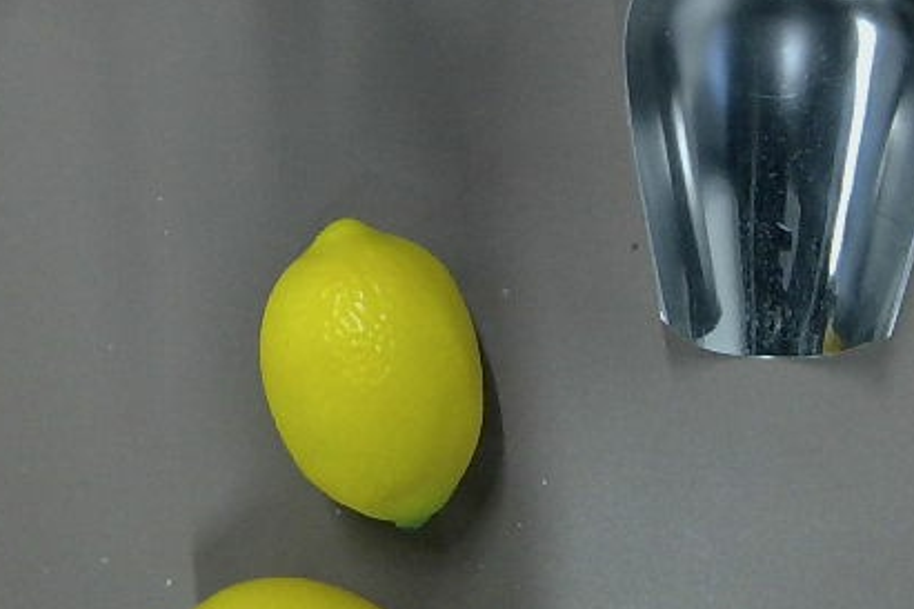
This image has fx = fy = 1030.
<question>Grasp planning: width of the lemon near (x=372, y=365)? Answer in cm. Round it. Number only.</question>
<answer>7</answer>
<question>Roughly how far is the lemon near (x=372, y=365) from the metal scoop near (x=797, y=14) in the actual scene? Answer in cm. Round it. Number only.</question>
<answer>16</answer>
